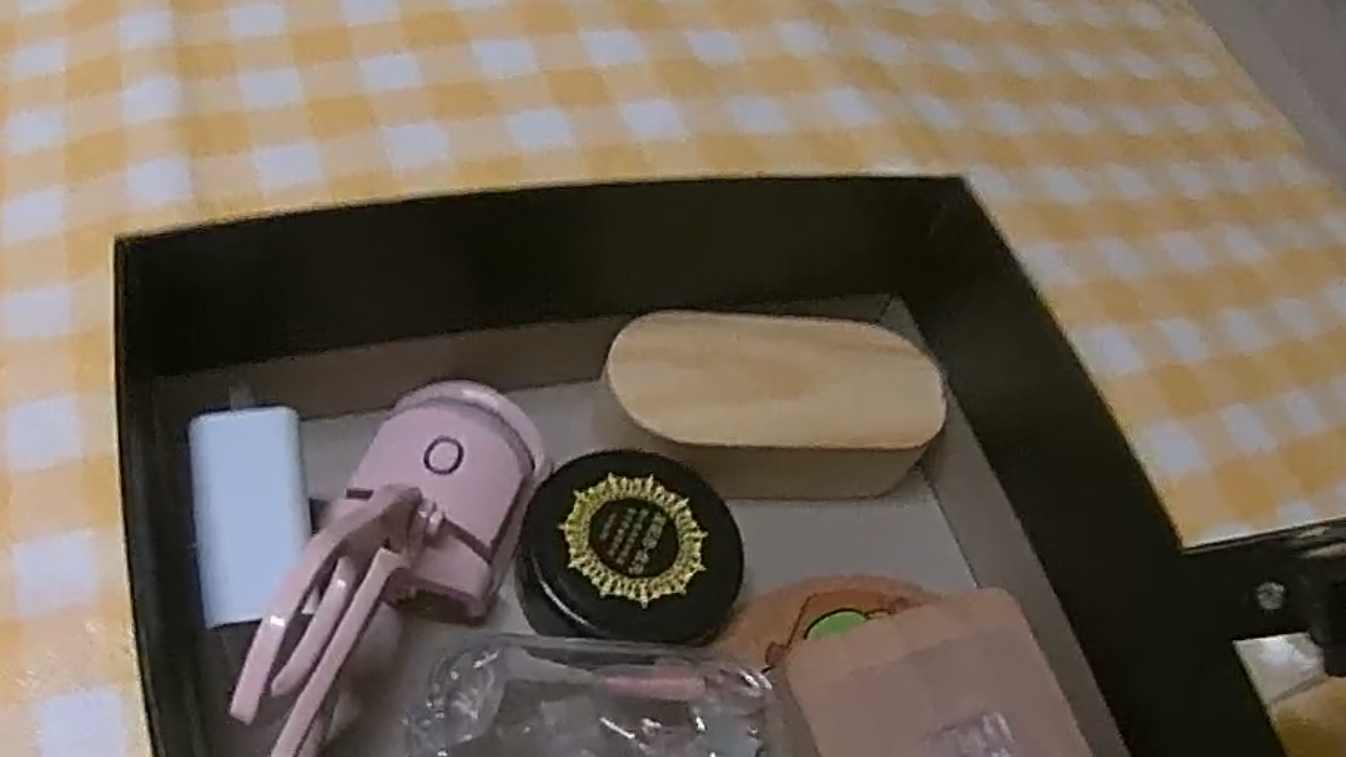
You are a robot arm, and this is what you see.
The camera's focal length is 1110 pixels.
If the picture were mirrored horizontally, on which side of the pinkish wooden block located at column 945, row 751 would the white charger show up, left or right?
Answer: Right
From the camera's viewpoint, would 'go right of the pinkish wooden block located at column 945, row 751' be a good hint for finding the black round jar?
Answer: No
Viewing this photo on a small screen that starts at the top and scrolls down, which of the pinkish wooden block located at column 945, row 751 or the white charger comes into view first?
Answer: The white charger
